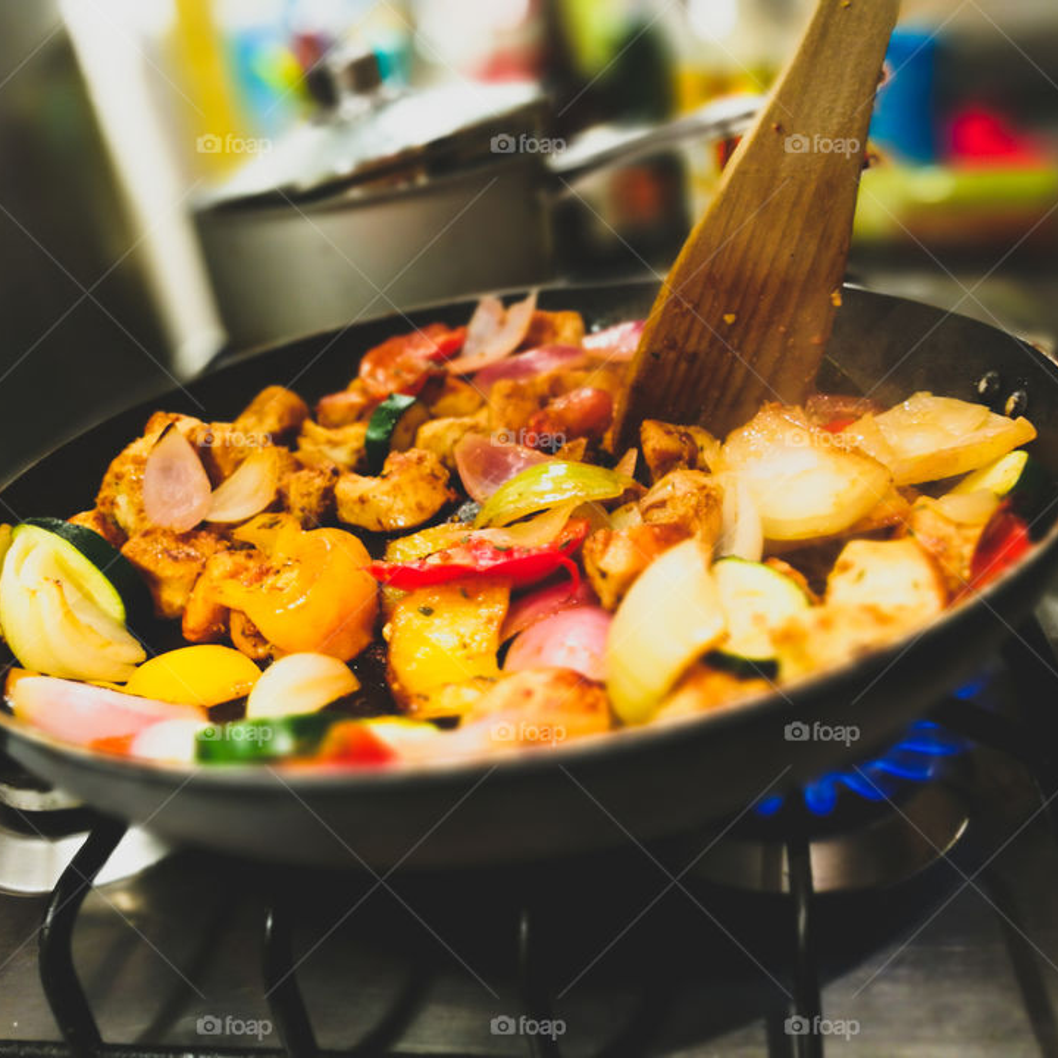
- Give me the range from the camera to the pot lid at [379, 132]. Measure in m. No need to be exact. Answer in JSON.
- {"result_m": 0.52}
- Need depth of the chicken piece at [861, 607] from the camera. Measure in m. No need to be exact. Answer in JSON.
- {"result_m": 0.28}
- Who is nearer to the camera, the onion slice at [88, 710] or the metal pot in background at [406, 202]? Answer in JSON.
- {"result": "onion slice"}
